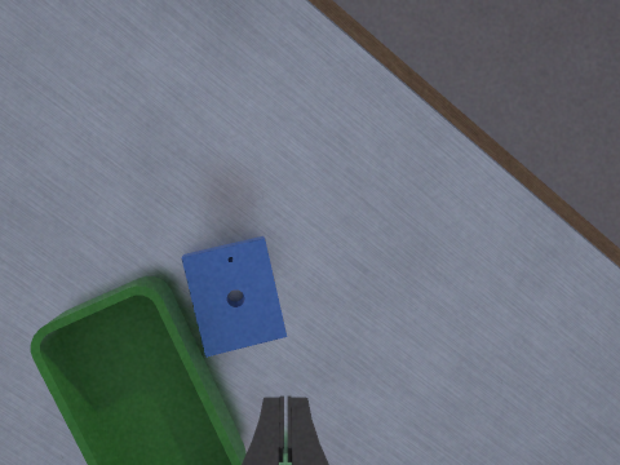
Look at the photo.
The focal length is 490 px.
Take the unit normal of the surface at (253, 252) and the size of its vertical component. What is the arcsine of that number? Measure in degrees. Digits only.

90

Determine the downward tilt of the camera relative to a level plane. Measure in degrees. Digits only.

80

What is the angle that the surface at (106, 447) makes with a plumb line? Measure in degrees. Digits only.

1

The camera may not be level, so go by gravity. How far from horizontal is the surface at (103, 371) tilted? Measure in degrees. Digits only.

0

